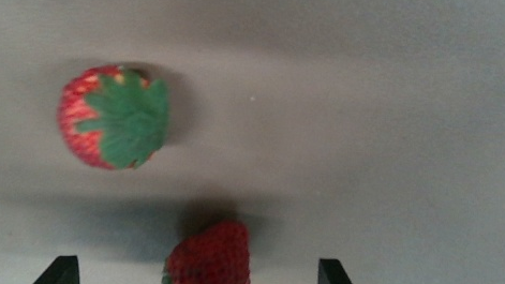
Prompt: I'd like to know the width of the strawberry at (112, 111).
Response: Maybe 3.0 cm.

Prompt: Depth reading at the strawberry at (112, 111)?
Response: Depth: 11.2 cm.

